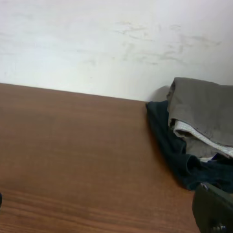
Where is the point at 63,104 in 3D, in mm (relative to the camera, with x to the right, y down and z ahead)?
(-140, -32, 544)

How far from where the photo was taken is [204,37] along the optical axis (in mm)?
540

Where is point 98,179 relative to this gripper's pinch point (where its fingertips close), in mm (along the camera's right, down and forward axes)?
(-19, 65, 237)

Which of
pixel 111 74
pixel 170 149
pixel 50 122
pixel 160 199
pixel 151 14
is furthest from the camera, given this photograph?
pixel 111 74

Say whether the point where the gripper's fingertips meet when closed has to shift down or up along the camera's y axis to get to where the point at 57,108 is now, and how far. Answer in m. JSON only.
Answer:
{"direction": "up", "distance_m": 0.055}

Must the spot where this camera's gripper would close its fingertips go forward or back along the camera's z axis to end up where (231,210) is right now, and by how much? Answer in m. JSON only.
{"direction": "back", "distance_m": 0.020}

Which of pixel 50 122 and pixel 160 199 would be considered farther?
pixel 50 122

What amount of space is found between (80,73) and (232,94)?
15.00 inches

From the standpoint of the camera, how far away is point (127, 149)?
0.413 metres

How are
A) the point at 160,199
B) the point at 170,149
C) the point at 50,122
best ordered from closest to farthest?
the point at 160,199, the point at 170,149, the point at 50,122

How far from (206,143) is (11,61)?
1.791 ft

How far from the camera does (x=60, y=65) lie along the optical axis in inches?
23.14

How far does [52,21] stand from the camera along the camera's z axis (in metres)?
0.532

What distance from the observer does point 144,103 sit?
2.004 feet

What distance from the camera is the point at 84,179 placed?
327 mm

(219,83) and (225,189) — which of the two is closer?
(225,189)

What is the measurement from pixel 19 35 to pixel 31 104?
19.9cm

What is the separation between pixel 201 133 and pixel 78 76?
14.80 inches

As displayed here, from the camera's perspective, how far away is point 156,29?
53.5 centimetres

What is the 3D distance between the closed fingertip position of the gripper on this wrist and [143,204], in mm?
233

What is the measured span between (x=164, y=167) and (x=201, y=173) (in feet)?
0.204

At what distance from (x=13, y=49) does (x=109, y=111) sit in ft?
1.078

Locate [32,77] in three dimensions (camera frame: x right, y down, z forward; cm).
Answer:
(-25.1, -11.7, 60.7)

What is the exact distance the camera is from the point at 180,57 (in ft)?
1.856

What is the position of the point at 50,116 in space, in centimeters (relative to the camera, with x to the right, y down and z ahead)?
(-15.6, -0.1, 48.5)

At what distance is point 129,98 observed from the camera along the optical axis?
0.629 meters
